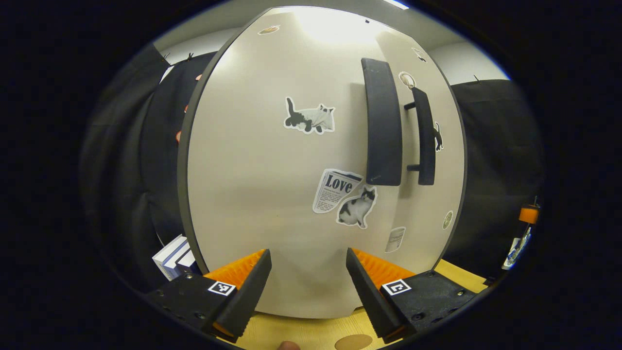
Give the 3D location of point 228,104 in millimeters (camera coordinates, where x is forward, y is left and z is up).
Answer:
(147, 97, 97)

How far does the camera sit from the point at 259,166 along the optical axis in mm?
156

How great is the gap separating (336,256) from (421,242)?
0.499 feet

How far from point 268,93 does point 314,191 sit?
5.39 inches

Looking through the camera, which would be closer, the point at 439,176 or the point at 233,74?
the point at 233,74

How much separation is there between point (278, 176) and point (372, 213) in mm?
119

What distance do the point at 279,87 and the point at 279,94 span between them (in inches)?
0.49

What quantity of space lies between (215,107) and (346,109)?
0.517ft

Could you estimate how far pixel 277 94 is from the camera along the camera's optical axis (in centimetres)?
15.1

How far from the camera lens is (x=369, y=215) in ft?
0.554

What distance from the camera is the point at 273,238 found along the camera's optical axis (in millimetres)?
163

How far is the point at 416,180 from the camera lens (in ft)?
0.569

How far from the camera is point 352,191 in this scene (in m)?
0.165

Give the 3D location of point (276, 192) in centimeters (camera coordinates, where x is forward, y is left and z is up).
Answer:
(15.9, 3.5, -1.8)

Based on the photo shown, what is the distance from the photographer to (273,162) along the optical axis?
15.6 cm

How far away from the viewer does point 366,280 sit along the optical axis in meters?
0.080

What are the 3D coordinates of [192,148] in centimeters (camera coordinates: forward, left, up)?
(14.7, 14.4, 3.9)

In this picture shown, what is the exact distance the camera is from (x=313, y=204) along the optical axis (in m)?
0.163

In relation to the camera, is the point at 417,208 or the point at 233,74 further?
the point at 417,208

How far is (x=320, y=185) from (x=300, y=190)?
22 mm
